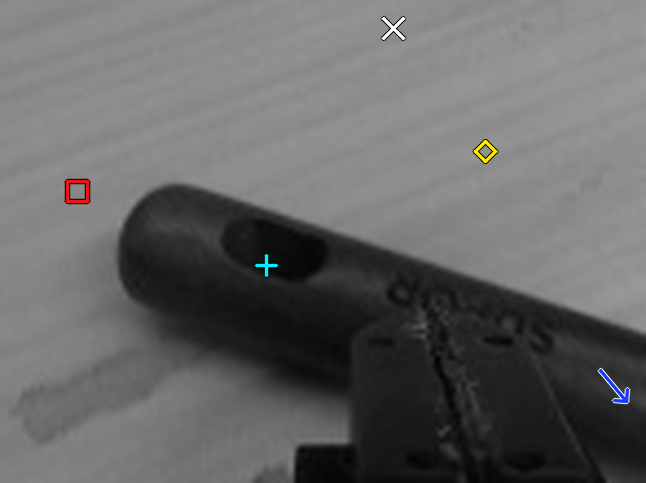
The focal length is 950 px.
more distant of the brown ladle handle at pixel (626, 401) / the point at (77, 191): the point at (77, 191)
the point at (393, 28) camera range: 171 millimeters
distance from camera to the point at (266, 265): 127 millimeters
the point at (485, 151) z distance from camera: 156 millimeters
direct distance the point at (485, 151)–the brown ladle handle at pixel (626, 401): 54 millimeters
